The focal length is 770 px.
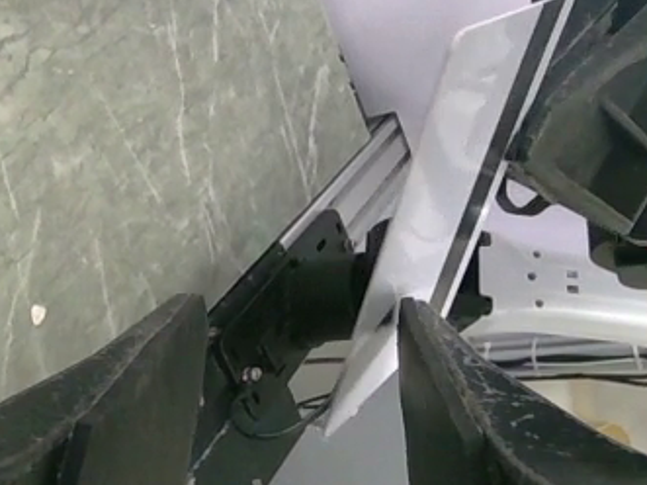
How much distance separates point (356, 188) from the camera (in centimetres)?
70.8

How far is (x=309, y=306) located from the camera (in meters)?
0.55

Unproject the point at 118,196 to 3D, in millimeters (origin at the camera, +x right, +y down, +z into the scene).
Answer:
(-121, -27, 454)

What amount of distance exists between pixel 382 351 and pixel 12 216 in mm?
282

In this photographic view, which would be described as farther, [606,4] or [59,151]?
[59,151]

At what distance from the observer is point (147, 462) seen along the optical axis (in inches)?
4.22

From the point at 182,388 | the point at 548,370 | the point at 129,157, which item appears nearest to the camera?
the point at 182,388

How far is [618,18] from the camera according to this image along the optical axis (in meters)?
0.19

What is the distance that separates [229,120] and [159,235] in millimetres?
122

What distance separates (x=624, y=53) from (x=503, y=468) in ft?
0.45

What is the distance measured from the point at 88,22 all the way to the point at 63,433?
422mm

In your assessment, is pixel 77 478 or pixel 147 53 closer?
pixel 77 478

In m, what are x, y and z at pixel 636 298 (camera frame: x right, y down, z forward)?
(0.208, 0.037, 0.507)

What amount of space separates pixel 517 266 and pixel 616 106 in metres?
0.32

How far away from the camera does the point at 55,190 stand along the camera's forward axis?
0.41 m

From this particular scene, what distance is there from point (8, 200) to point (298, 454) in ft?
0.94

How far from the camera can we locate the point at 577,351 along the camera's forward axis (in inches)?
32.18

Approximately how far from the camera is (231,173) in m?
0.55

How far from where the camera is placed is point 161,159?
19.31 inches

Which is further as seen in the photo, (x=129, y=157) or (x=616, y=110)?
(x=129, y=157)

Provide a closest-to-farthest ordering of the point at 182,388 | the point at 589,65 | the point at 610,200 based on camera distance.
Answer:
the point at 182,388
the point at 589,65
the point at 610,200

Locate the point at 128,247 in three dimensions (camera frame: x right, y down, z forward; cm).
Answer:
(-11.5, 0.3, 45.4)

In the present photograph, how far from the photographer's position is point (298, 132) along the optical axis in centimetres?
63.8
